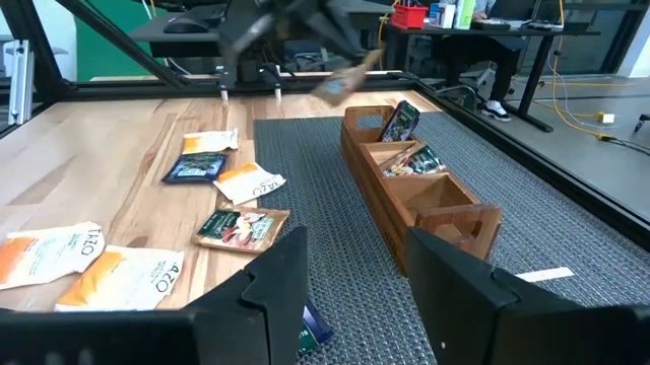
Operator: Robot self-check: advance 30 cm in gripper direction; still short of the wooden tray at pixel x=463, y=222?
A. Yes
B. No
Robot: B. No
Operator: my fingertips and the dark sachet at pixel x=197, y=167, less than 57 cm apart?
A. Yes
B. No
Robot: A. Yes
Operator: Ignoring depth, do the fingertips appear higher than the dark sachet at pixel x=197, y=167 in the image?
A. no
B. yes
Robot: A. no
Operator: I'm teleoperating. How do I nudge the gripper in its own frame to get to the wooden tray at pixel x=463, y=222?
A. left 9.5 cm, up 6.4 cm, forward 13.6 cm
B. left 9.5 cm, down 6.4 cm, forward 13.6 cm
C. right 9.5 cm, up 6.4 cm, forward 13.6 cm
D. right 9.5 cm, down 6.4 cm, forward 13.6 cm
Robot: D. right 9.5 cm, down 6.4 cm, forward 13.6 cm
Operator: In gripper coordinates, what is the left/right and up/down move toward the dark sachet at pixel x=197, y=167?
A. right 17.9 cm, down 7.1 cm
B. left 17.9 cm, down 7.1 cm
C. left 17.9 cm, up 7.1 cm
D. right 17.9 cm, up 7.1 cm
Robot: B. left 17.9 cm, down 7.1 cm
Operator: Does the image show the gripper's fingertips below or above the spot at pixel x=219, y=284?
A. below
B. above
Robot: B. above
